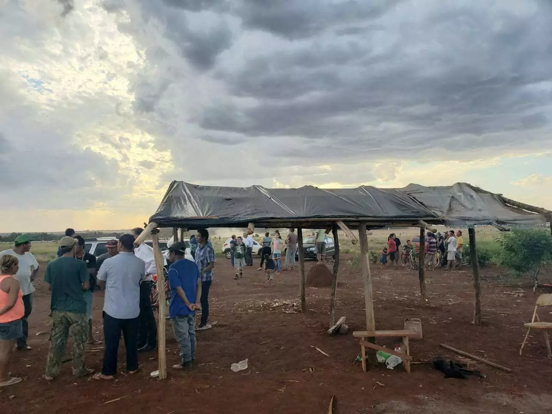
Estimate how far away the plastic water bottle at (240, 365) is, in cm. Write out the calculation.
Endpoints: (230, 369), (248, 363)
Physical span ≈ 29.5 cm
Span in the image = √((248 − 230)² + (369 − 363)²) = 19 px
Focal length ≈ 390 px
Depth = focal length × physical span / span in the image = 390 × 29.5 / 19 = 605.5 cm
